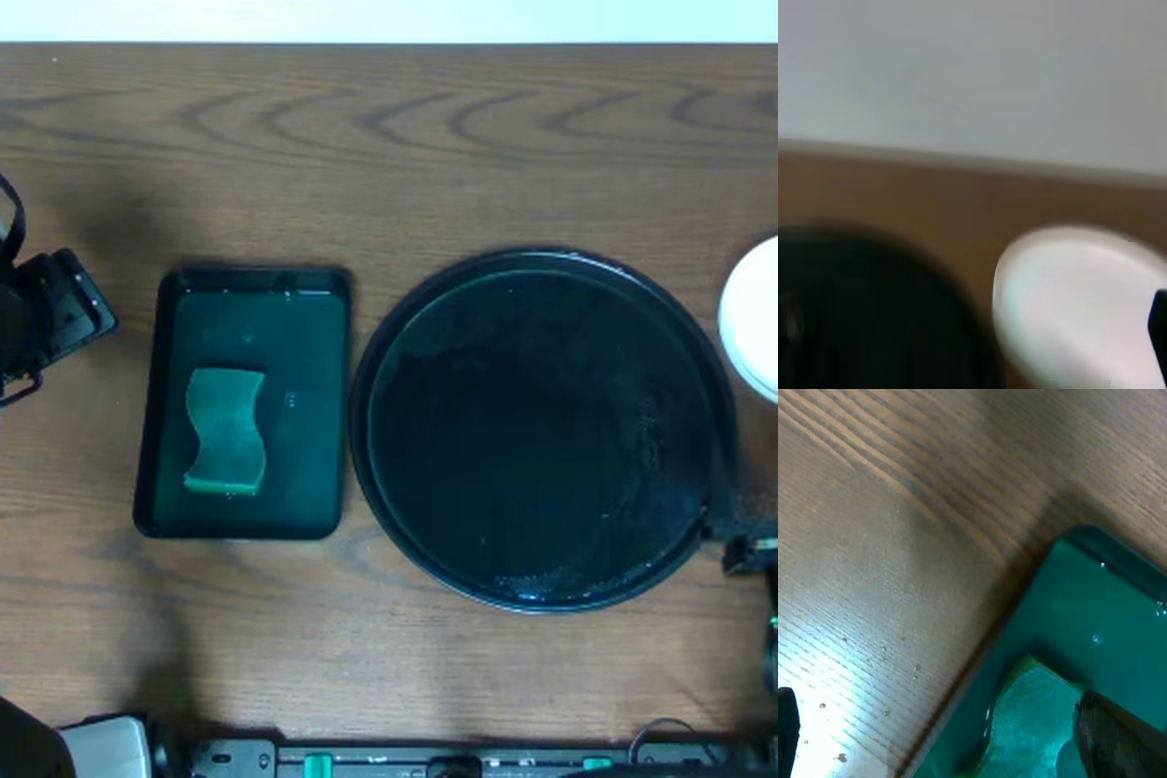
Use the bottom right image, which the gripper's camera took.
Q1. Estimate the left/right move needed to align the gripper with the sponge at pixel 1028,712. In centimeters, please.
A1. For the sponge at pixel 1028,712: 7 cm right.

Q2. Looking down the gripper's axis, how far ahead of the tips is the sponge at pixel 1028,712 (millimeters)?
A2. Close to 114 mm.

